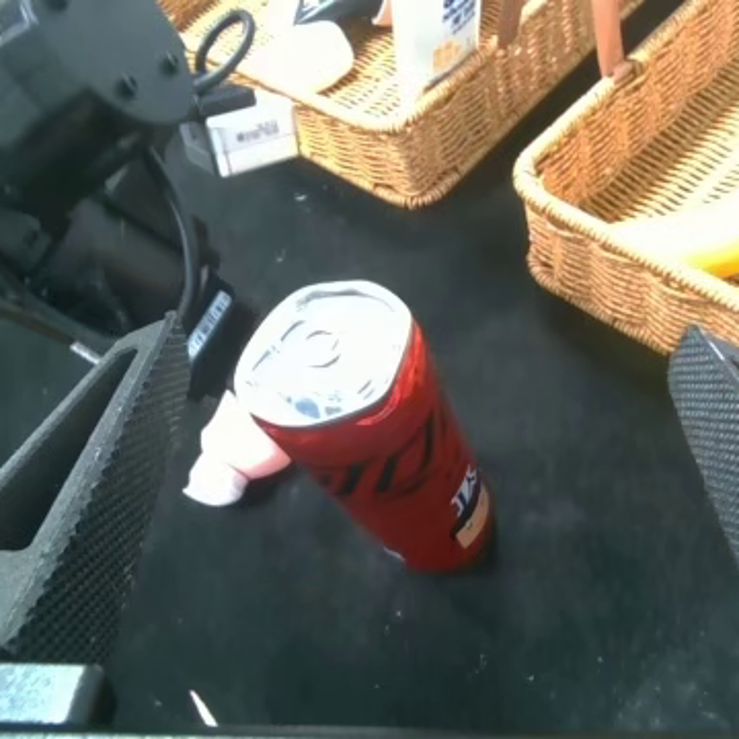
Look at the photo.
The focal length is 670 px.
width across the can at x=335, y=378: 5.2 cm.
the can at x=335, y=378 or the banana farther away: The banana.
